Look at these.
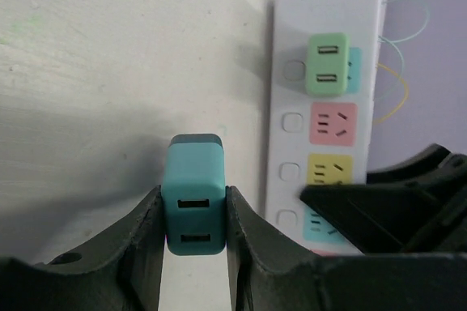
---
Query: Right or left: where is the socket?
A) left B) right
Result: B
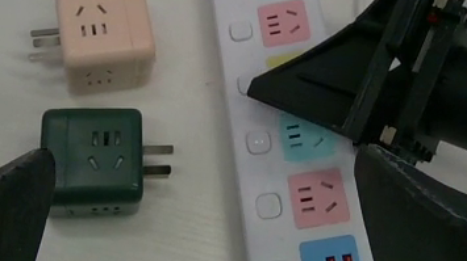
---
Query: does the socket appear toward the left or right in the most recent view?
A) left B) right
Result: B
